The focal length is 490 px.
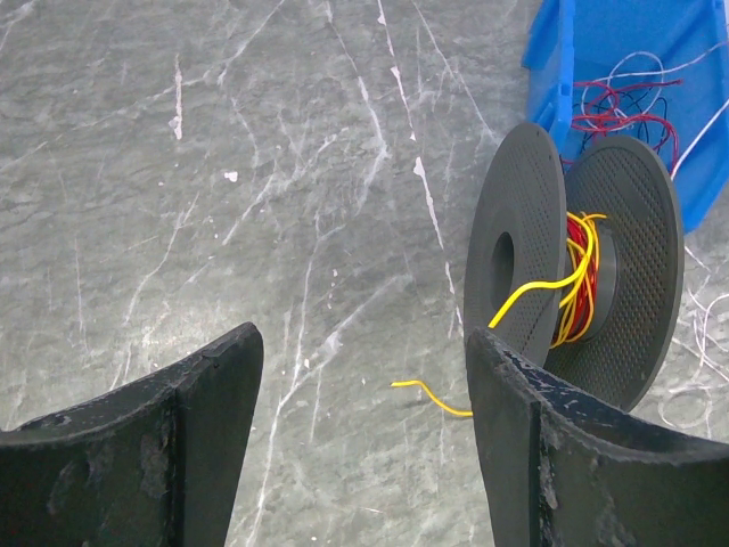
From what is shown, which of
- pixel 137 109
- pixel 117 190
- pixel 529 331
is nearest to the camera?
pixel 529 331

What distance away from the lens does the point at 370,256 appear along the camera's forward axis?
0.445m

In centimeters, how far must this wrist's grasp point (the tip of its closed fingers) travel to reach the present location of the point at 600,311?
21.7

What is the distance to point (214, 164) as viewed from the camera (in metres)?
0.468

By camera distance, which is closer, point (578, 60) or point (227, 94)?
point (227, 94)

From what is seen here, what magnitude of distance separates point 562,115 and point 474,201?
0.394 ft

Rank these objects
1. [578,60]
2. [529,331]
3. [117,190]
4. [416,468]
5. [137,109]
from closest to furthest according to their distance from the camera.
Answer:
1. [529,331]
2. [416,468]
3. [117,190]
4. [137,109]
5. [578,60]

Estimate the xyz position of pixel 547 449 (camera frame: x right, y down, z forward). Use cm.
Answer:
(2.8, 2.7, 7.5)

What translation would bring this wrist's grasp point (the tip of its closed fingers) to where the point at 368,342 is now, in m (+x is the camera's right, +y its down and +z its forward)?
(0.004, 0.040, 0.268)

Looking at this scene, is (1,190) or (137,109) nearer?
(1,190)

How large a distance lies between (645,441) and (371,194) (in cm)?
41.6

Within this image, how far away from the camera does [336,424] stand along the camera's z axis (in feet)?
1.287

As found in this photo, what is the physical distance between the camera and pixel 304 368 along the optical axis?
0.406 metres

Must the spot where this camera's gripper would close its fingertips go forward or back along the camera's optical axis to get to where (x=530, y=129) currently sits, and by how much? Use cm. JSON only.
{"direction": "forward", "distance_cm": 15.4}

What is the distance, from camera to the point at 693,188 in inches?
16.22

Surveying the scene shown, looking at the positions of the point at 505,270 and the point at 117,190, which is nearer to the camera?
the point at 505,270

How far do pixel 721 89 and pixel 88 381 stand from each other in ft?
1.875

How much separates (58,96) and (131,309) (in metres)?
0.236

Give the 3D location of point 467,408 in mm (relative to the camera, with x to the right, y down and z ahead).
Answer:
(86, 111, 402)

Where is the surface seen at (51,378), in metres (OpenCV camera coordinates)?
(-0.245, 0.083, 0.392)

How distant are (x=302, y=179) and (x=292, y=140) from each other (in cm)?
4.5

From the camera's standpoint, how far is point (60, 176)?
17.89 inches

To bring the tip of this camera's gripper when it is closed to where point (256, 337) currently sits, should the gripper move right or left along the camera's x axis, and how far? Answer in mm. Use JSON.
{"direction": "left", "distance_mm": 31}

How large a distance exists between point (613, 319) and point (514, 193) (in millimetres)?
101

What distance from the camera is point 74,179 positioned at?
1.489ft

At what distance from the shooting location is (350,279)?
0.436m

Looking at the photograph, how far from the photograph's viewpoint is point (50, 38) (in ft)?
1.665
